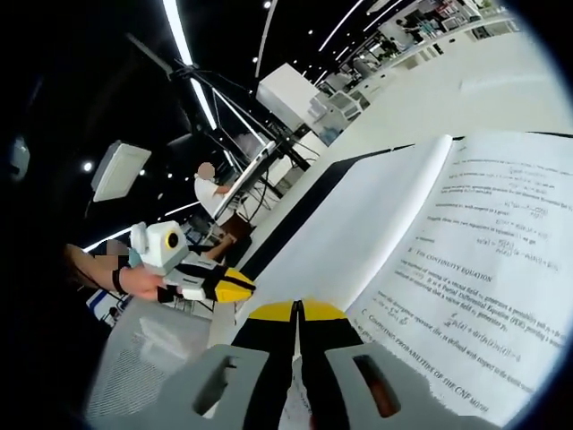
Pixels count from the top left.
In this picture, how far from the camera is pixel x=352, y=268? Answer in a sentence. Relative to the camera, pixel x=352, y=268 sits at a depth of 12.8 cm.
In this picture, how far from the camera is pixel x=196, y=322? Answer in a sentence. Relative to the camera, pixel x=196, y=322 sits at a depth of 29.0 cm.
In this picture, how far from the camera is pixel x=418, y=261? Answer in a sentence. Relative to the camera, pixel x=418, y=261 sits at a depth of 8.5 cm.
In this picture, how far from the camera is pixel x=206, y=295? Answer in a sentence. Relative to the camera, pixel x=206, y=295 sits at a depth of 22.0 cm.
